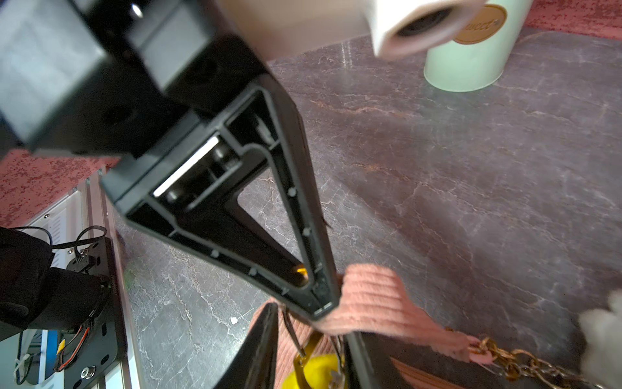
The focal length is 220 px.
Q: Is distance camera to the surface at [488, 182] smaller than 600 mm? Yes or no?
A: yes
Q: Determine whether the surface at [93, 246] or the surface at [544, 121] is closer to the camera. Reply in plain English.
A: Between the surface at [93, 246] and the surface at [544, 121], the one that comes first in depth is the surface at [544, 121].
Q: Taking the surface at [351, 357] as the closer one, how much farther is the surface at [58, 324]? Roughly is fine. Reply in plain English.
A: Depth-wise, the surface at [58, 324] exceeds the surface at [351, 357] by 181 mm.
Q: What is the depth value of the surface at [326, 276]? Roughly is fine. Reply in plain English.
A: Along the camera's viewing axis, the surface at [326, 276] is 80 mm out.
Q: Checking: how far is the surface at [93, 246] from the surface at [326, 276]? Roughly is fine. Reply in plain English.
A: The distance of the surface at [93, 246] from the surface at [326, 276] is about 458 mm.
